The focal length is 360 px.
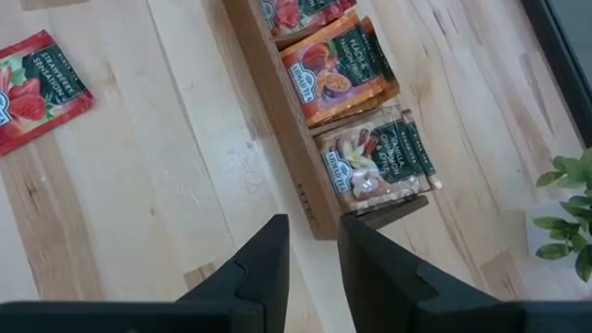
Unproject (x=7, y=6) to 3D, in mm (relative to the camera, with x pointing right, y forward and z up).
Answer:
(-213, 252, 118)

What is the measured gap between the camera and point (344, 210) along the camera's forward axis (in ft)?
0.914

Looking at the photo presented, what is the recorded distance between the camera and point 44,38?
25.4 centimetres

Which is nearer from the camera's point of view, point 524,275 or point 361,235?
point 361,235

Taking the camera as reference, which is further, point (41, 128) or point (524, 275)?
point (524, 275)

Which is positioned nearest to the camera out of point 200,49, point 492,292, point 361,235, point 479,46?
point 361,235

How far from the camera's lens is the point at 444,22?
0.409 metres

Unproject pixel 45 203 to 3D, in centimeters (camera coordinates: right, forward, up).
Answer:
(-17.3, 23.8, -2.5)

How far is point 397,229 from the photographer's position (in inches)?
13.25

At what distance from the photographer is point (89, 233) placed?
0.802ft

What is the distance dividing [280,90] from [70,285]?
0.201 meters

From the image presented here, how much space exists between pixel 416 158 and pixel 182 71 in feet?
0.644

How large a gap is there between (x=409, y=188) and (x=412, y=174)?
0.033ft

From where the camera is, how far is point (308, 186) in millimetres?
284

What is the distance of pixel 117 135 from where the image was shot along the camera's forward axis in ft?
0.864

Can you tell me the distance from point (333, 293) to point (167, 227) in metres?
0.146

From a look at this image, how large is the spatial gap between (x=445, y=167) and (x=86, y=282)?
0.333 metres

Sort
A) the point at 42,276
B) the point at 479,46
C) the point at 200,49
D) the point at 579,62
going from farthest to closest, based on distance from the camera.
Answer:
the point at 579,62
the point at 479,46
the point at 200,49
the point at 42,276

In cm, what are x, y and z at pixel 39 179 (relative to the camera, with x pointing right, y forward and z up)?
(-17.8, 23.9, -0.9)

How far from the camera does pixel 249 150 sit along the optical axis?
11.76 inches

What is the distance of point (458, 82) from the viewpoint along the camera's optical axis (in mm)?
399

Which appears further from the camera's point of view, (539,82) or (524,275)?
(539,82)

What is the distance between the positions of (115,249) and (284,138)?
0.497 ft
